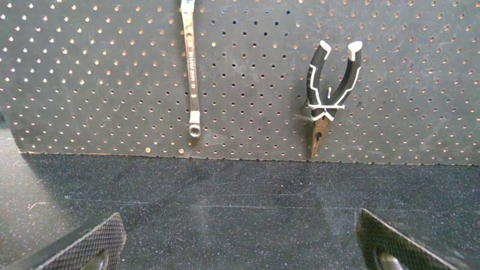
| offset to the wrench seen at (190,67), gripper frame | Left by 7 centimeters, up by 1 centimeter, forward by 24 centimeters |
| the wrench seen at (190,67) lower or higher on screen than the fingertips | Higher |
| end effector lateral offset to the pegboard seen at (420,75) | Right by 23 centimeters |
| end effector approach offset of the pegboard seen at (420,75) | 26 centimeters |
